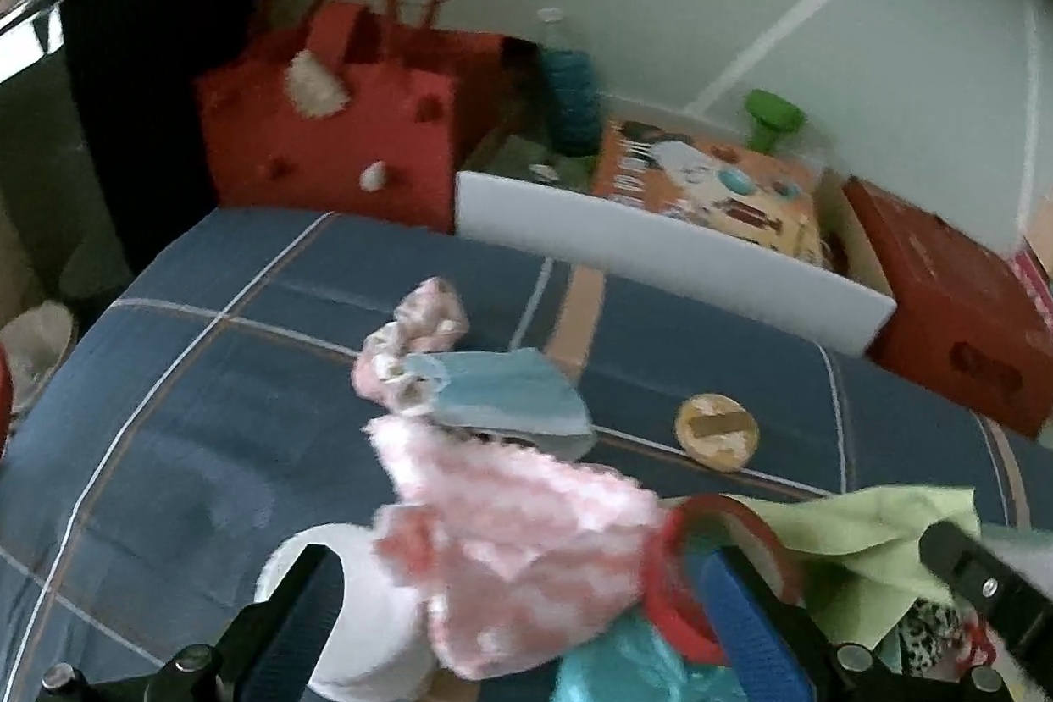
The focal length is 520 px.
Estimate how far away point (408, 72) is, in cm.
34.8
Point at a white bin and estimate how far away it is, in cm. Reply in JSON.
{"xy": [675, 255], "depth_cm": 39.8}
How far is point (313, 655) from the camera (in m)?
0.088
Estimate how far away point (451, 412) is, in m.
0.245
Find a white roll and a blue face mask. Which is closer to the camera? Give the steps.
White roll: at (370, 619), depth ~ 13.4 cm
Blue face mask: at (506, 390), depth ~ 26.8 cm
Compare the depths: 13.4 < 26.8
Closer to the camera: white roll
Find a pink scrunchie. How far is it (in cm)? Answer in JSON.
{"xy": [421, 323], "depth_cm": 29.5}
